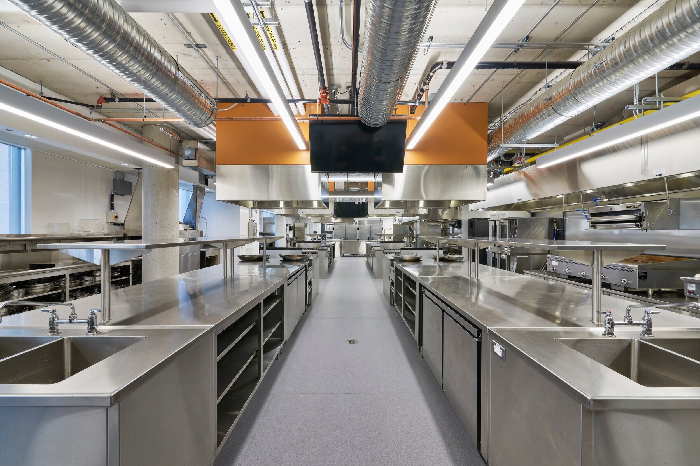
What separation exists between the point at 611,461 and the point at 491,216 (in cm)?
571

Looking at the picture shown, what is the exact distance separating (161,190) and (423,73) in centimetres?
462

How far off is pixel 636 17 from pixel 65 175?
27.1ft

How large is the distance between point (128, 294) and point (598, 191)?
543 cm

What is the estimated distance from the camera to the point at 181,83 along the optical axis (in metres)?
2.36

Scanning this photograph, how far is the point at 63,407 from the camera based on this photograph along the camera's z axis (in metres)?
0.81

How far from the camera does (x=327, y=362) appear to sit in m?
2.60

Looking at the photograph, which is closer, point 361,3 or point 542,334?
point 542,334

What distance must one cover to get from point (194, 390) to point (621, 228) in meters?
4.66

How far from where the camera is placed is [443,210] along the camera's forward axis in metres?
6.52

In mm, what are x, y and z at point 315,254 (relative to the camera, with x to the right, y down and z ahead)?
(-805, 498, 5898)

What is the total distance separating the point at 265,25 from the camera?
215 centimetres

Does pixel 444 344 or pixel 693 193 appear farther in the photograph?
pixel 693 193

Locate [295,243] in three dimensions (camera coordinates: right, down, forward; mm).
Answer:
(-1770, 330, 8195)

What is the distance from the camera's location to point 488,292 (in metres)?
2.14

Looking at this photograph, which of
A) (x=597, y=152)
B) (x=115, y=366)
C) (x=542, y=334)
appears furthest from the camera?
(x=597, y=152)

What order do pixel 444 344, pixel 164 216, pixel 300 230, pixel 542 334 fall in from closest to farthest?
pixel 542 334
pixel 444 344
pixel 164 216
pixel 300 230

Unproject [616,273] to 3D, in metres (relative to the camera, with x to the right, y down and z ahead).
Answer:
(2.95, 0.45, 2.80)

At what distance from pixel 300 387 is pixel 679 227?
4388 millimetres

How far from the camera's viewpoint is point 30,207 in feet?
13.8

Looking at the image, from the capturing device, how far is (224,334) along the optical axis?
80.0 inches

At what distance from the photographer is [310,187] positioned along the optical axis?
387cm

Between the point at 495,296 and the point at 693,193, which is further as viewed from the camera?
the point at 693,193
